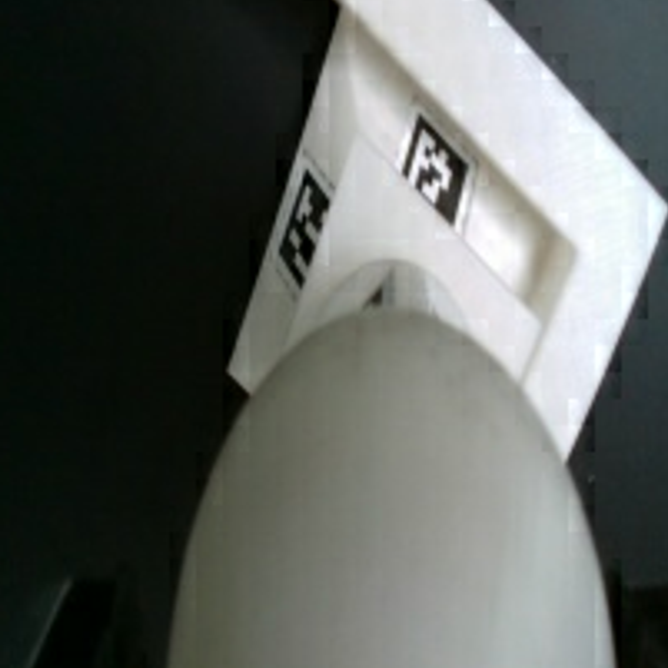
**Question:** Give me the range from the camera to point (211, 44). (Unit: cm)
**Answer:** 18.9 centimeters

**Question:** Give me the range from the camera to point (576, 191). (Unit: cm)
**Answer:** 16.0 centimeters

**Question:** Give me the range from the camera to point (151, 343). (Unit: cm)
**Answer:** 20.6 centimeters

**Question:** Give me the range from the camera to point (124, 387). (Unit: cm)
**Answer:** 20.9 centimeters

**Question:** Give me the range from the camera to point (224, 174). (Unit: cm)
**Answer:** 19.5 centimeters

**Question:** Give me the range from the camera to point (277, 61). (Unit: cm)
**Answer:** 18.9 centimeters

